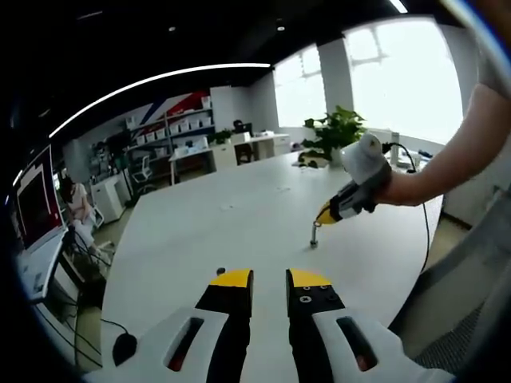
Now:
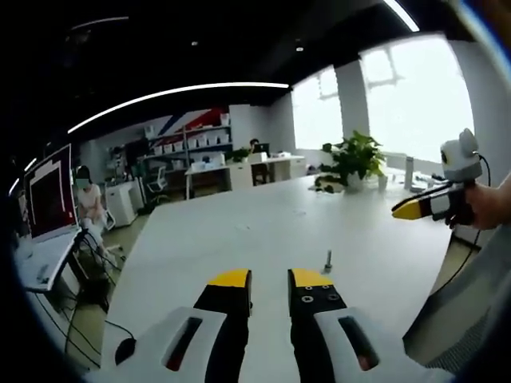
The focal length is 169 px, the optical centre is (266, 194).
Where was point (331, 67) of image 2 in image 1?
[314, 45]
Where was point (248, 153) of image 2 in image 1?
[231, 134]
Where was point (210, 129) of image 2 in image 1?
[191, 113]
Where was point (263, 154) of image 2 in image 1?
[246, 134]
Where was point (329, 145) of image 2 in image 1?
[311, 121]
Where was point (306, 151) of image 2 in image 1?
[290, 128]
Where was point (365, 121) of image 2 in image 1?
[349, 98]
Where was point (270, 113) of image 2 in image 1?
[251, 93]
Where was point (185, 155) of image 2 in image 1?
[168, 142]
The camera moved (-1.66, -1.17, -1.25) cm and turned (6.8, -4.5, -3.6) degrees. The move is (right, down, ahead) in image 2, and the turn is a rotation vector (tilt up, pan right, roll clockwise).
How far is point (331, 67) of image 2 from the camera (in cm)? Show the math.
In image 1: (314, 45)
Lens distortion: too large to triangulate
Estimated depth ≈ 255.7 cm
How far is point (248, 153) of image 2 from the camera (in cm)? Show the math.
In image 1: (231, 134)
Lens distortion: small
Without the rotation = (231, 134) rotated by (-6.8, 4.5, 3.6) degrees = (249, 155)
Disparity in y = 155 - 153 = 2 px, too small to triangulate
Estimated depth ≈ 352.8 cm
